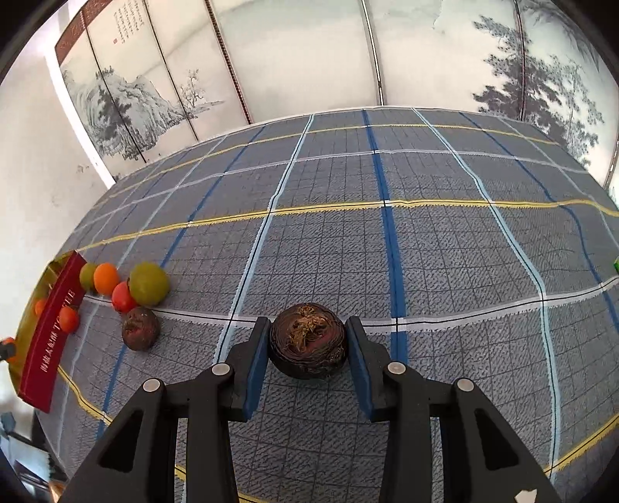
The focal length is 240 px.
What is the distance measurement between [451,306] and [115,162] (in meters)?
1.991

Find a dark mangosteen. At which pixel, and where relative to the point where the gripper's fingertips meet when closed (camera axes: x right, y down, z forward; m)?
(308, 340), offset (-0.001, -0.003, -0.031)

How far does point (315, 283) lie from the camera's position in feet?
0.501

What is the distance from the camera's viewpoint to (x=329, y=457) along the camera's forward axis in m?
0.083

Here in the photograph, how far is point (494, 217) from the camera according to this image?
0.153m

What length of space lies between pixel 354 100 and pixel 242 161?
0.575 m

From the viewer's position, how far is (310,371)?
96 mm

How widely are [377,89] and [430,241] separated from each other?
727 millimetres

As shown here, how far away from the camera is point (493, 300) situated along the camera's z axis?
0.112m

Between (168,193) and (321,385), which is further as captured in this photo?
(168,193)

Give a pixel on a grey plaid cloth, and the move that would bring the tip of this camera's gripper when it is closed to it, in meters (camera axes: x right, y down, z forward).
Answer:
(426, 247), offset (0.081, -0.046, 0.021)

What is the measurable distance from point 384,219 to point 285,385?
0.448 feet

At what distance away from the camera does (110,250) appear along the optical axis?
267 millimetres

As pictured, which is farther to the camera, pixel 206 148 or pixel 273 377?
pixel 206 148

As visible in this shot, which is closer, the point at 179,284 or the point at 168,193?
the point at 179,284

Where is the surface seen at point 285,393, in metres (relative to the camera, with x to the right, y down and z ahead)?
(-0.012, 0.068, 0.110)

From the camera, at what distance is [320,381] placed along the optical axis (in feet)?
0.365

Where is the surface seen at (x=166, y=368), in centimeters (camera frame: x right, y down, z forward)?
(-9.8, 7.3, 13.2)

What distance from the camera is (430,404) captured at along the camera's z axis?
0.058 metres
